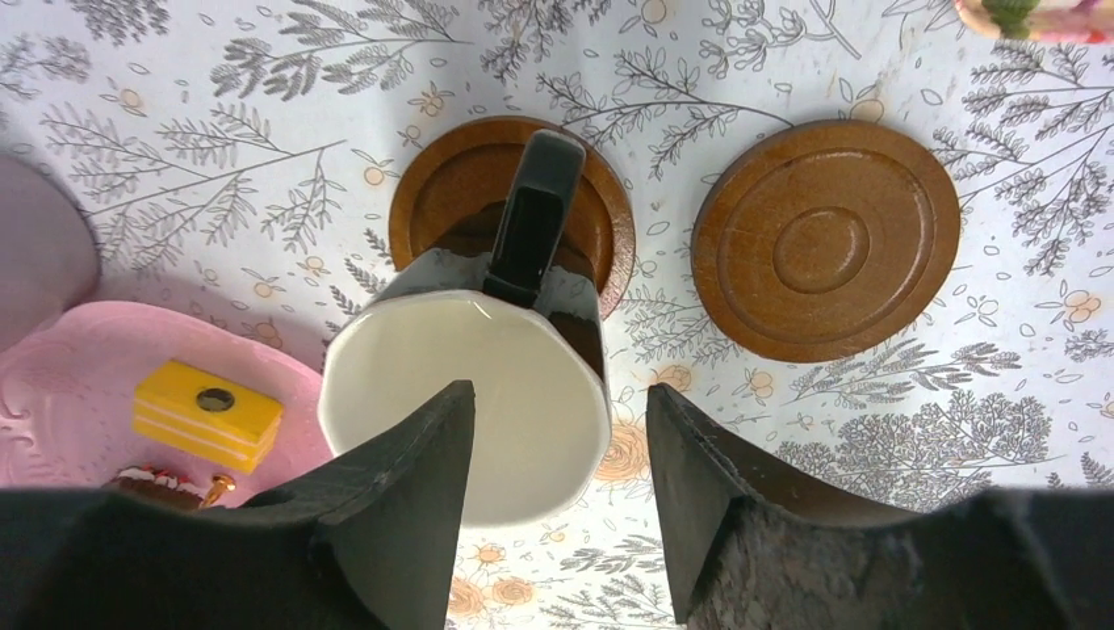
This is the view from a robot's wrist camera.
The span of the yellow sweet from edge to edge is 4.1cm.
The segment joining the brown saucer @ column 447, row 184 and the yellow sweet @ column 208, row 414 has a length of 17.3cm.
The brown saucer sits 24.1cm from the camera.
